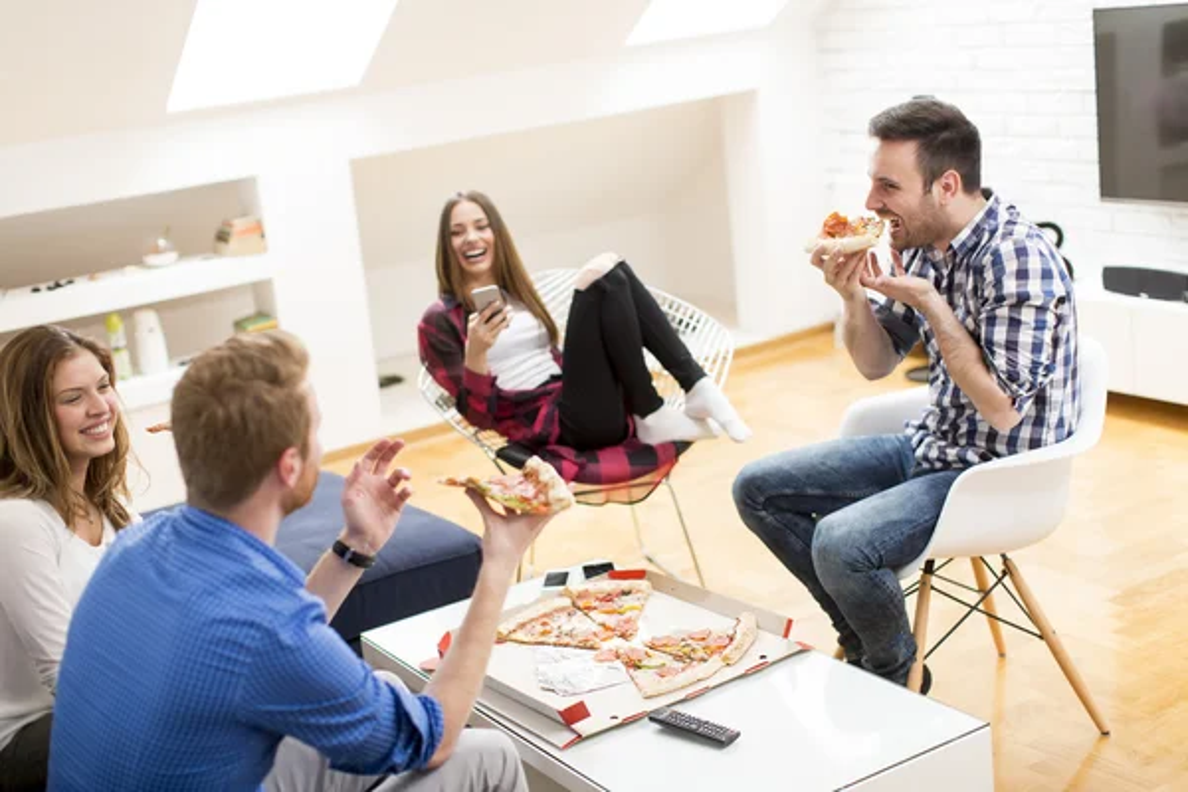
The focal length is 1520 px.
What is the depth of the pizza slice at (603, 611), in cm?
296.5
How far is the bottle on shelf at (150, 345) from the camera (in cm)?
519.5
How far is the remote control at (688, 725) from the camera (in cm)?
239.5
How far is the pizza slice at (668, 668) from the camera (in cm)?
260.5
